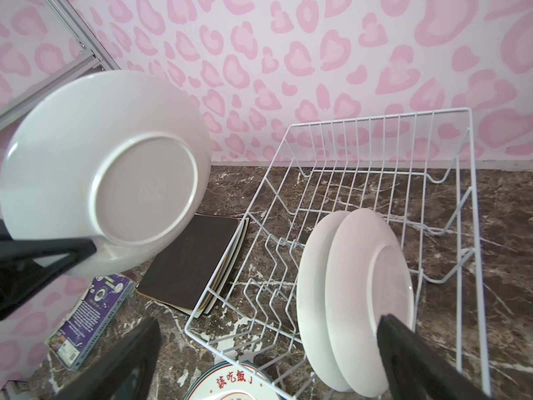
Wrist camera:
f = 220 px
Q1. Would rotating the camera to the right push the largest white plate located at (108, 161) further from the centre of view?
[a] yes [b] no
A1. [a]

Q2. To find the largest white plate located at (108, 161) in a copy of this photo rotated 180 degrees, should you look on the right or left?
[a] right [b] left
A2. [a]

